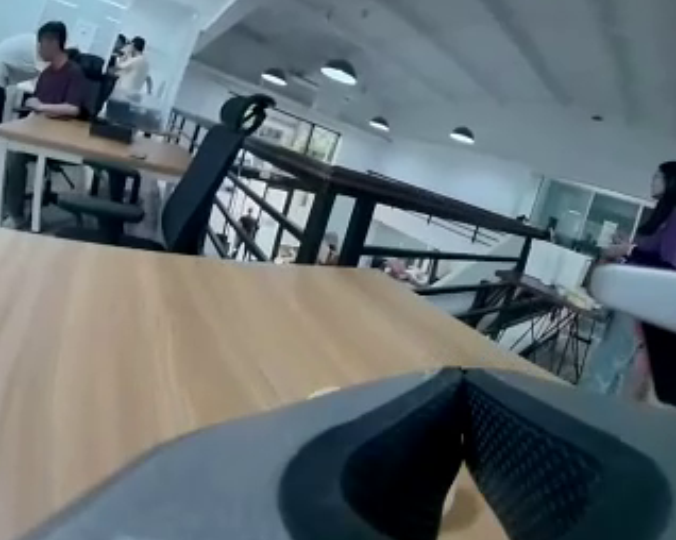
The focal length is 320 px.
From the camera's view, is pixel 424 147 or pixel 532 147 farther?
pixel 424 147

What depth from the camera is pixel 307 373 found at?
444 millimetres

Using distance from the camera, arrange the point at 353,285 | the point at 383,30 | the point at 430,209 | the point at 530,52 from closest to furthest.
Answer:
the point at 353,285 → the point at 430,209 → the point at 530,52 → the point at 383,30

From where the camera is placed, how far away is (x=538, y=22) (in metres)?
2.605

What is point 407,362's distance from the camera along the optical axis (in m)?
0.518

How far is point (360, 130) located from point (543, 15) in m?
4.243

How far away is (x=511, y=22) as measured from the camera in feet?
9.425

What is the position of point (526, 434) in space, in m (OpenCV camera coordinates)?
(0.044, 0.045, 0.070)

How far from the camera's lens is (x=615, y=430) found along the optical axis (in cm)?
5.2

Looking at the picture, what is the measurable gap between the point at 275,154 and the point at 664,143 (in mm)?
5821

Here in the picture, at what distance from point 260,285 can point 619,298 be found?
0.606m

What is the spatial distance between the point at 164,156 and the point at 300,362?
159.8 centimetres

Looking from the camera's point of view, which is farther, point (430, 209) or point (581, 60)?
point (581, 60)

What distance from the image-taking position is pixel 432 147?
18.586 feet

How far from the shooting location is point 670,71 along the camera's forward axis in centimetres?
193.5

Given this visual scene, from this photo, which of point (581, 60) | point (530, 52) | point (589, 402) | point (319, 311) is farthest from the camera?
point (530, 52)

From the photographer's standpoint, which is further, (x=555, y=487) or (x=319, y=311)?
(x=319, y=311)

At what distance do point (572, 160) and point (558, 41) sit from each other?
7.072 feet

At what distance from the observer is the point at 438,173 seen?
5635 mm

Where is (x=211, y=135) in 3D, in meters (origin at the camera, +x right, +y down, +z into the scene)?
(-0.546, -0.529, 1.301)

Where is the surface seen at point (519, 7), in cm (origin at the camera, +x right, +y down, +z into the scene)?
(189.6, -306.4, 253.4)

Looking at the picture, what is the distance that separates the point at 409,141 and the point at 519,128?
86.06 inches

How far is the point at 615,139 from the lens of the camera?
3.608 metres
